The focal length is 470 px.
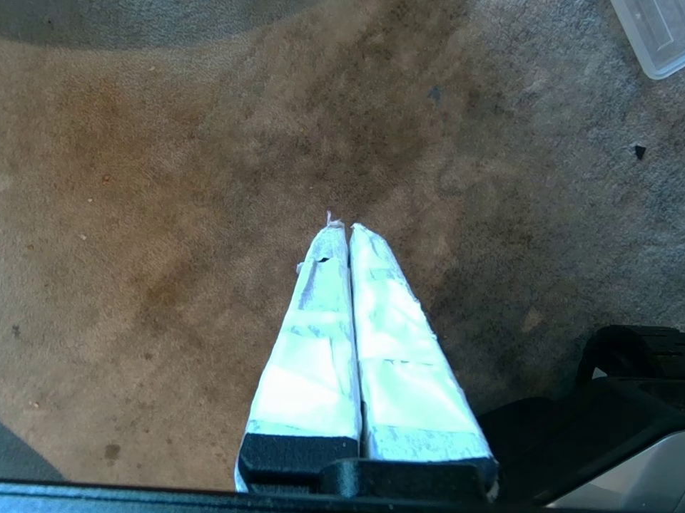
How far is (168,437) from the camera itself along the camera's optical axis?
0.541m

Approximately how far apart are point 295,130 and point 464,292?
26.2 centimetres

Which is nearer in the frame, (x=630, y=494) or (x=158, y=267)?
(x=630, y=494)

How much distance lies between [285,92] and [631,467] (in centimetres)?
43.4

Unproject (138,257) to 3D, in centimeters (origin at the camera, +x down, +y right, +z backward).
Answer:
(0.1, -23.2, -50.6)

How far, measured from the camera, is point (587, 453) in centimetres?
31.8

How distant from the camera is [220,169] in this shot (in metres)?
0.497

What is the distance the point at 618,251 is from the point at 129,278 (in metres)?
0.552

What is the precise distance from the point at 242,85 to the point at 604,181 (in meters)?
0.404

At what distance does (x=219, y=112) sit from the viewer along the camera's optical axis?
1.602 feet

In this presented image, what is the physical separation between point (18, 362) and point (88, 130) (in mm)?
290

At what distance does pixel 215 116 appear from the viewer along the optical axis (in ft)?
1.603

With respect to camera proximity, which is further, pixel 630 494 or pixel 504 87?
pixel 504 87

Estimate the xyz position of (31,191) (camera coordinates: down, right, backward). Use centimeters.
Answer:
(-7.4, -34.9, -48.7)

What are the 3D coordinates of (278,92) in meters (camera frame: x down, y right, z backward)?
(-0.175, -0.069, -0.489)

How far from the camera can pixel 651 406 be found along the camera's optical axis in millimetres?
319

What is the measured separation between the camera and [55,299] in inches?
19.96

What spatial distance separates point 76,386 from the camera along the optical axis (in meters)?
0.524

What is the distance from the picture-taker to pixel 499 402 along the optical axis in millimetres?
561

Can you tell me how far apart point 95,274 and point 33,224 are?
0.089 meters
